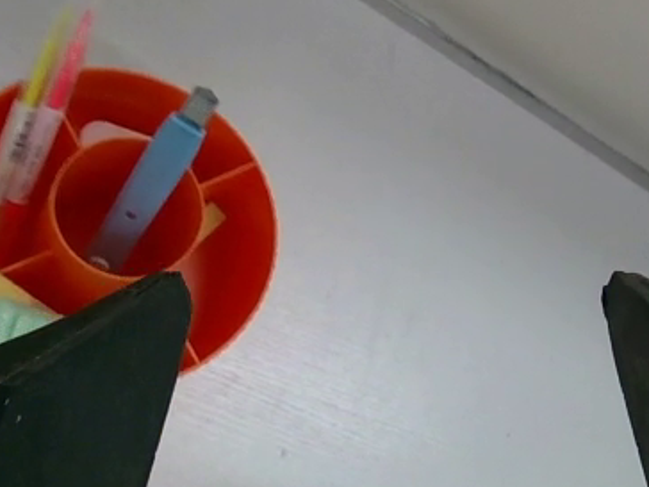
Query: Taking the round orange plastic cup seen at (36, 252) as zero, is the gripper's sideways error toward the camera's right or left?
Result: right
Query: If someone said the camera shows the round orange plastic cup on the gripper's right, would you disagree or agree?
Result: disagree
